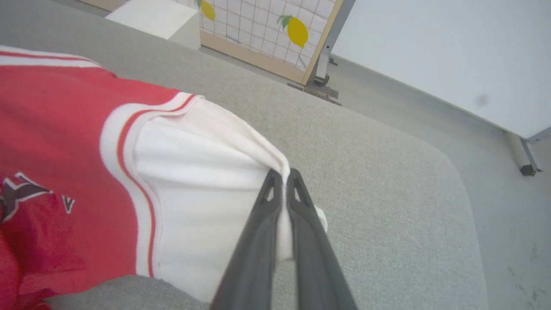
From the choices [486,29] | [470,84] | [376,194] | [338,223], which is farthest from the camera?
[470,84]

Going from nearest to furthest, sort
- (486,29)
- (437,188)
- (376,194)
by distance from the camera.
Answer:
(376,194) < (437,188) < (486,29)

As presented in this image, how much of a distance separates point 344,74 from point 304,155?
0.90 meters

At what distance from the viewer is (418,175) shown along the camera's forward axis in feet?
1.14

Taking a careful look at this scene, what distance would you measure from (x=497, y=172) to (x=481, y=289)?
3.291 feet

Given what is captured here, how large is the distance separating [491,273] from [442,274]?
711 millimetres

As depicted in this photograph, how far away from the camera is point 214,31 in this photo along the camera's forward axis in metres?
0.83

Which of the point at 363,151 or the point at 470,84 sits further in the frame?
the point at 470,84

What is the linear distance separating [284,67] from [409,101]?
2.154 feet

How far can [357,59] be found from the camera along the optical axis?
953 millimetres

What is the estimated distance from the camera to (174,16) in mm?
728

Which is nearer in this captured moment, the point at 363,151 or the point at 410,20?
the point at 363,151

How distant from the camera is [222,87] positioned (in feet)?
1.08

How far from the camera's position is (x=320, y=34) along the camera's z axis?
2.396 feet

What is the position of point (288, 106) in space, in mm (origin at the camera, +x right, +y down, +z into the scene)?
(20, -78, 345)

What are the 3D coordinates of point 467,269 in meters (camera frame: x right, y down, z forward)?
(0.272, 0.163, 0.291)

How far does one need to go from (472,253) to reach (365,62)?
2.841 feet

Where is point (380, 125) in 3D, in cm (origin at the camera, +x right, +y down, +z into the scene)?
(19.3, -5.3, 39.1)

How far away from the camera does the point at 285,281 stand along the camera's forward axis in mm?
213

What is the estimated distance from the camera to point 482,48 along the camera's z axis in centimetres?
77.2

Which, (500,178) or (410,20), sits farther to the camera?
(500,178)

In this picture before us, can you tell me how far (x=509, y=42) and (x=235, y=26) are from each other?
1.01 metres

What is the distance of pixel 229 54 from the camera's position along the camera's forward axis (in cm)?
89.6
